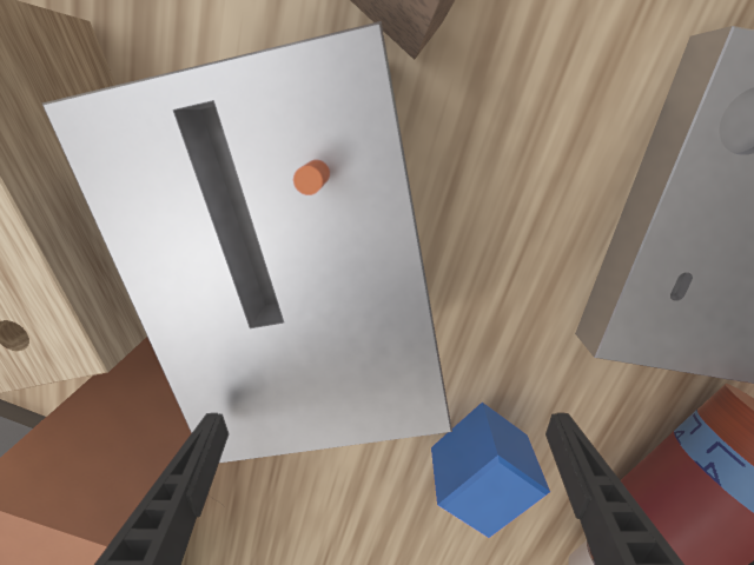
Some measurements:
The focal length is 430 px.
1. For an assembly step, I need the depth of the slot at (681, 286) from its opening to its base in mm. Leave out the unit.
4
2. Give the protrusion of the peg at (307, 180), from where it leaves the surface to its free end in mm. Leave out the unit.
10
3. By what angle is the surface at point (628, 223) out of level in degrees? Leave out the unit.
90
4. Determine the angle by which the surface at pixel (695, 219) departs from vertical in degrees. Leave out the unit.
90
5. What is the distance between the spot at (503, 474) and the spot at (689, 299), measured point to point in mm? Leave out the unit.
90
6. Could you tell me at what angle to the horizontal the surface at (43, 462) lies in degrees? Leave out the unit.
90
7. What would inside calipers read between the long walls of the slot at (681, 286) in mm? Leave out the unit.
5
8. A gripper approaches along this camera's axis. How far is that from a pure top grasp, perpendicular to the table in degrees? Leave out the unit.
22
